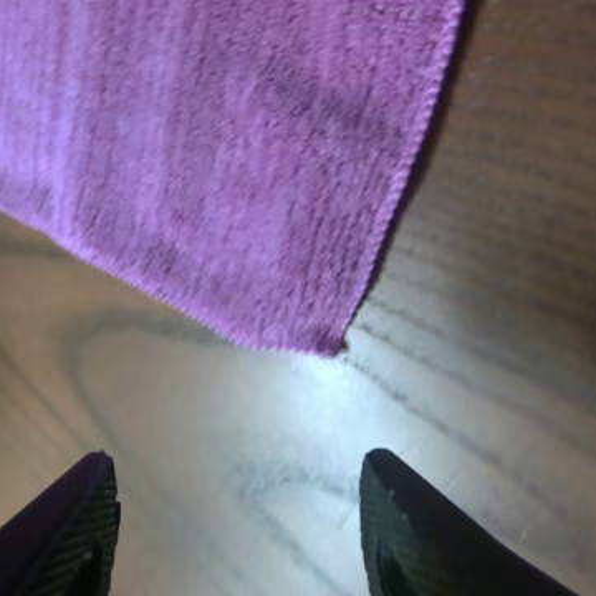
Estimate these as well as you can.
Query: how far left or right do the fingers have to go to be in line with the purple cloth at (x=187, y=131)
Result: Left: 14 mm.
Query: would 66 mm of forward travel leave the gripper short of the purple cloth
A) No
B) Yes
Result: B) Yes
Query: How far vertically does the purple cloth sit from the gripper's forward line, in the gripper's own frame?
A) down: 48 mm
B) up: 48 mm
Result: B) up: 48 mm
